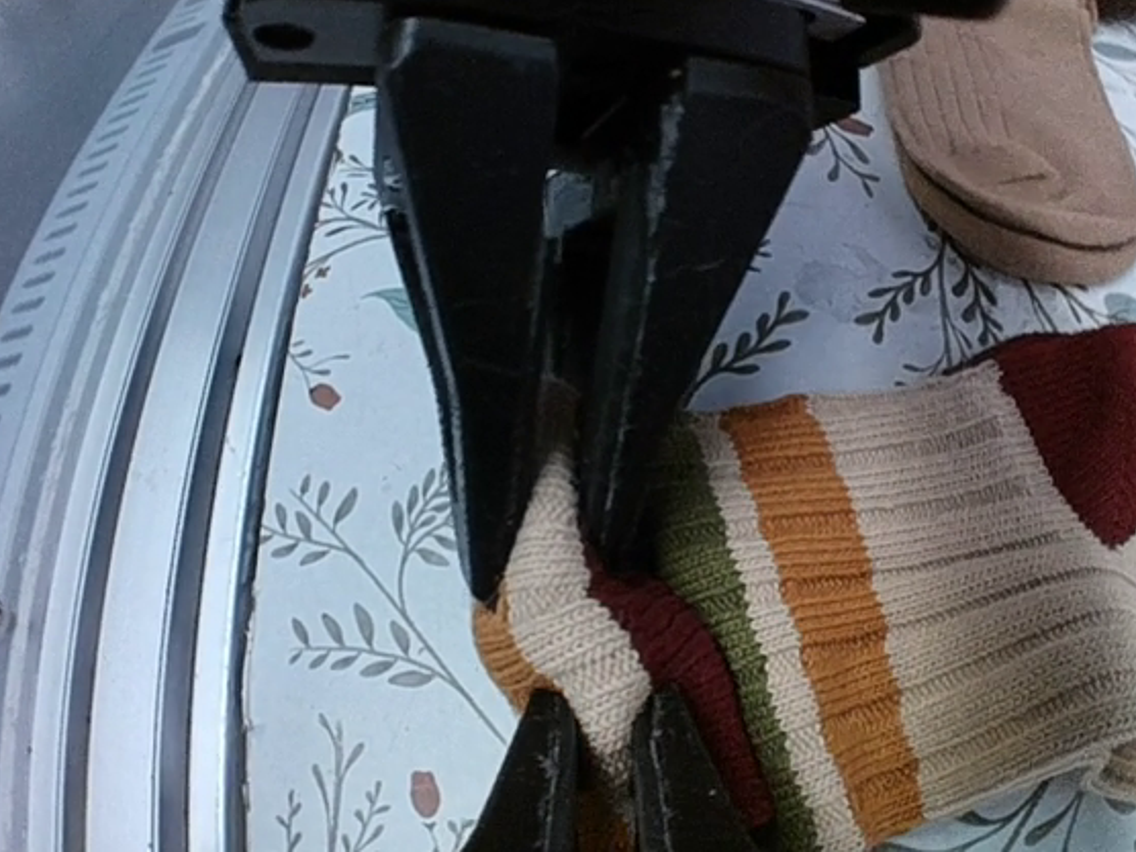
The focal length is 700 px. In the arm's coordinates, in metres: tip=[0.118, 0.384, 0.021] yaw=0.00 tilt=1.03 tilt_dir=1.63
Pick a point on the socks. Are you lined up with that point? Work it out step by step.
Socks: pixel (922, 526)
Spot straight below the gripper: (607, 712)
Gap right in the picture: about 0.054 m
Gap up in the picture: about 0.027 m
Picture right, in the arm's axes = (cos(yaw), sin(yaw)) = (cos(0.00), sin(0.00)) = (1.000, 0.000)
Picture up, in the arm's axes = (-sin(yaw), cos(yaw)) = (0.000, 1.000)
Move = gap right * picture right + gap up * picture up = 0.054 * (1.000, 0.000) + 0.027 * (0.000, 1.000) = (0.054, 0.027) m
New position = tip + move = (0.118, 0.384) + (0.054, 0.027) = (0.172, 0.411) m
Distance to move = sqrt(0.054^2 + 0.027^2) = 0.060 m
Lined up (within 0.02 m)? 0.060 >= 0.02, so no
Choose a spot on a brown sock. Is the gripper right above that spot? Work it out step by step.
Brown sock: pixel (1034, 137)
Spot straight below the gripper: (607, 712)
Gap right in the picture: about 0.122 m
Gap up in the picture: about 0.130 m
Picture right, in the arm's axes = (cos(yaw), sin(yaw)) = (cos(0.00), sin(0.00)) = (1.000, 0.000)
Picture up, in the arm's axes = (-sin(yaw), cos(yaw)) = (0.000, 1.000)
Move = gap right * picture right + gap up * picture up = 0.122 * (1.000, 0.000) + 0.130 * (0.000, 1.000) = (0.122, 0.130) m
New position = tip + move = (0.118, 0.384) + (0.122, 0.130) = (0.240, 0.514) m
Distance to move = sqrt(0.122^2 + 0.130^2) = 0.178 m
Lined up (within 0.02 m)? 0.178 >= 0.02, so no
